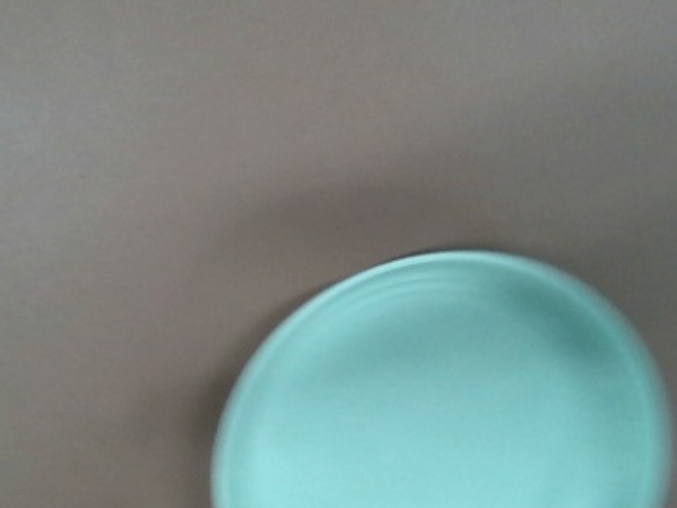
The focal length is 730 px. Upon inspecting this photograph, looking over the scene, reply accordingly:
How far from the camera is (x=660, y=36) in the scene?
1.090ft

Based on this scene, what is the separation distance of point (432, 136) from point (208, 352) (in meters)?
0.135

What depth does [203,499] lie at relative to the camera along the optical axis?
1.080ft

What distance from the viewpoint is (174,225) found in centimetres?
31.0

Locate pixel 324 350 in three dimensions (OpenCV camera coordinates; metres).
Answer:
(-0.007, 0.042, 0.320)

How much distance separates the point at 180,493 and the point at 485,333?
157 mm

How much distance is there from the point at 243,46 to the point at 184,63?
0.025 meters

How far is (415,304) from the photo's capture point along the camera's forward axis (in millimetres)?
324

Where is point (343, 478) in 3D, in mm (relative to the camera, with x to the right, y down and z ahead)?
(2, 104, 333)

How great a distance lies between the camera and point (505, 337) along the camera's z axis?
13.16 inches

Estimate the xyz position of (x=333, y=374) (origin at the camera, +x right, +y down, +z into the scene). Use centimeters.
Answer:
(-0.2, 5.4, 32.4)

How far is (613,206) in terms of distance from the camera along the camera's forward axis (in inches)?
13.38

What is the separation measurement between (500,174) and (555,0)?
75mm

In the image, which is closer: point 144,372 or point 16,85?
point 16,85

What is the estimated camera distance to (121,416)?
0.317m

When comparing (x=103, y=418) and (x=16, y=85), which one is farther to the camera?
(x=103, y=418)

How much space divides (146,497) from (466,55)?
241mm

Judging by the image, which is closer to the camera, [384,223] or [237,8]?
[237,8]

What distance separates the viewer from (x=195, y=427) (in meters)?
0.323

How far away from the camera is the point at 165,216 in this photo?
1.013 ft
